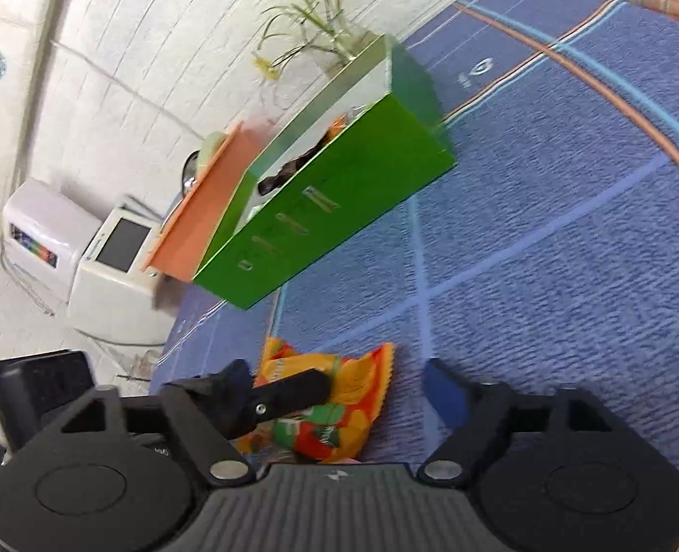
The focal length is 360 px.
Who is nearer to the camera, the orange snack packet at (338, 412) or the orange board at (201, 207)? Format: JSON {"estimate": "orange snack packet"}
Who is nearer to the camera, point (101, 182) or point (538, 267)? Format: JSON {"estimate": "point (538, 267)"}
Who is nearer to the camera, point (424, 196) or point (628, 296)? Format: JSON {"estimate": "point (628, 296)"}
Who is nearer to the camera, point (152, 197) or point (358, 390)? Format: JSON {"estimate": "point (358, 390)"}
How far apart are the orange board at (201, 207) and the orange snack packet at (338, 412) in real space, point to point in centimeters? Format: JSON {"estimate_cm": 47.3}
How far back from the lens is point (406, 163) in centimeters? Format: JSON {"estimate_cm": 23.4}
